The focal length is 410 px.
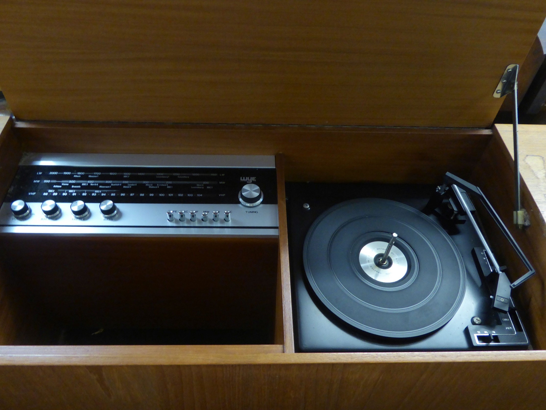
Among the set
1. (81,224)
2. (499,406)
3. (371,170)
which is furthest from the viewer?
(371,170)

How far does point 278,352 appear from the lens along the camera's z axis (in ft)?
2.14

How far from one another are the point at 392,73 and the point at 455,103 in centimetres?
17

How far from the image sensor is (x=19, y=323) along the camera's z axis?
999 millimetres

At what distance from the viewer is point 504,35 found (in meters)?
0.80

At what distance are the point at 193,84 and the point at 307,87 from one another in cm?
25

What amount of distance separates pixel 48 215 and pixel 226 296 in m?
0.48

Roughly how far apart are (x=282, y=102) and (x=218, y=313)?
24.2 inches

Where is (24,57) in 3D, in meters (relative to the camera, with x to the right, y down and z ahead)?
(-0.51, -0.30, 0.82)

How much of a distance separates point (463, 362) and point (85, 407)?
0.63 meters

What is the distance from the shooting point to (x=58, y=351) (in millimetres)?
634

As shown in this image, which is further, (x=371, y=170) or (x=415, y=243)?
(x=371, y=170)

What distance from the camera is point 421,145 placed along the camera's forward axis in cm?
99

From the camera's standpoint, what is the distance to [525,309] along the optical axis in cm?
84

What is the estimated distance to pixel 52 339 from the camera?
3.80 ft

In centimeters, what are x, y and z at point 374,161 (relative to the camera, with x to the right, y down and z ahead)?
(25, -11, 103)

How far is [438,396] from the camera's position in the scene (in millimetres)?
698

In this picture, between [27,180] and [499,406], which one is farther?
[27,180]

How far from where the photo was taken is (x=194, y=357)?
24.3 inches

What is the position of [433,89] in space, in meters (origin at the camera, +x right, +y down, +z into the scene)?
(0.35, -0.25, 0.89)

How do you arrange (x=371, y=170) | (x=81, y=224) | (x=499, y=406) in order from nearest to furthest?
(x=499, y=406) → (x=81, y=224) → (x=371, y=170)

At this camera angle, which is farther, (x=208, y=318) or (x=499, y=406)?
(x=208, y=318)

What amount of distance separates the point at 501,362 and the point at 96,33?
911 millimetres
